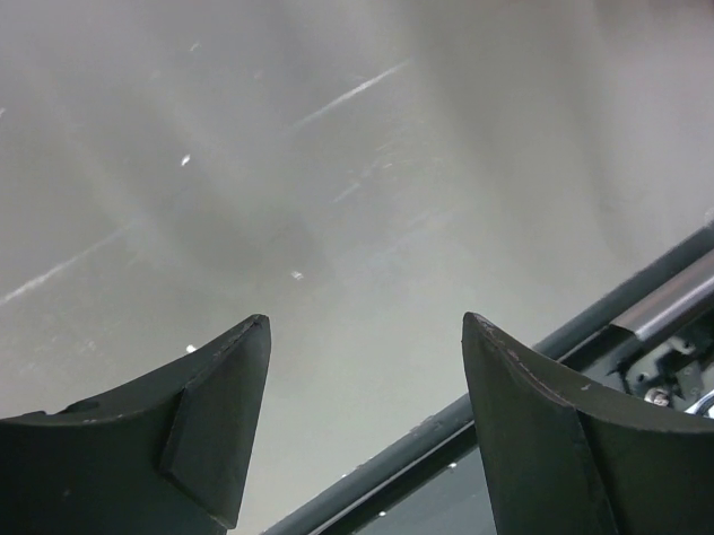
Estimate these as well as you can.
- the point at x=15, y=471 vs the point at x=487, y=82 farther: the point at x=487, y=82
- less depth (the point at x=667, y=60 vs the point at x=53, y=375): the point at x=53, y=375
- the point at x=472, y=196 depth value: 23.1 cm
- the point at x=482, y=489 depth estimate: 29.1 cm
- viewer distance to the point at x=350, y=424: 25.1 cm
